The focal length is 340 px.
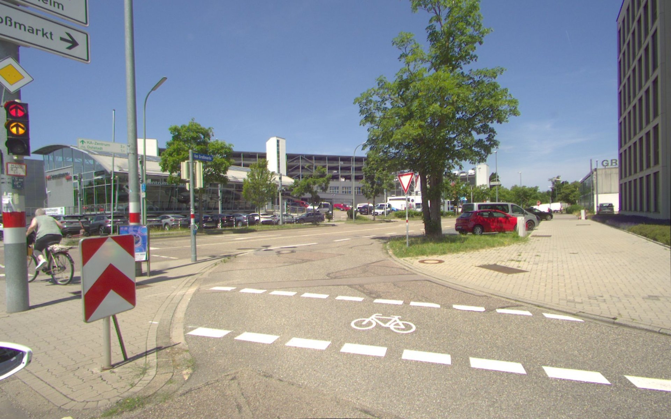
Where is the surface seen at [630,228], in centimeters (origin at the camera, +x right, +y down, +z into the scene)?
(1530, 64, 1778)

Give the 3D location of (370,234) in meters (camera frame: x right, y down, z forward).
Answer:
(2.42, 1.24, 24.18)

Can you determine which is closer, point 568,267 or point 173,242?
point 568,267

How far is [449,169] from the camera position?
14.9m

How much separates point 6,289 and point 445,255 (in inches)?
452

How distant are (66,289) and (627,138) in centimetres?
5049

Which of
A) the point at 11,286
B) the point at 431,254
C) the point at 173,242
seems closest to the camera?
the point at 11,286

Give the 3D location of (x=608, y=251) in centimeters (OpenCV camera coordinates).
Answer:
(882, 113, 1109)

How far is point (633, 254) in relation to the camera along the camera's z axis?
10.4m

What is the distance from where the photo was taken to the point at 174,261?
36.5 feet

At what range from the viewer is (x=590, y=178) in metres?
64.7

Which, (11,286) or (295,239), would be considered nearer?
(11,286)

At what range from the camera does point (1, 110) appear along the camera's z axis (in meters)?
5.57

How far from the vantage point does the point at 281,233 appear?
83.6ft

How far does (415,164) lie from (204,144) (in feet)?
53.3

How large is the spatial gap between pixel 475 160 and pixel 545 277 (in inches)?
276

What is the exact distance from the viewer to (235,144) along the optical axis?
83.1 ft

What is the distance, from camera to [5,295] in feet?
21.7

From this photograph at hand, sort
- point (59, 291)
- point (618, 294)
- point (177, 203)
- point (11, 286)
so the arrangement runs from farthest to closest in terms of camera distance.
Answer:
1. point (177, 203)
2. point (11, 286)
3. point (59, 291)
4. point (618, 294)

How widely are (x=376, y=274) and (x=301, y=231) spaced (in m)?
19.4

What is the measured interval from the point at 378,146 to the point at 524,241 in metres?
7.71

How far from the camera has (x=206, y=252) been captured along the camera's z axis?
45.5ft

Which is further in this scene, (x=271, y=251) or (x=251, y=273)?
(x=271, y=251)
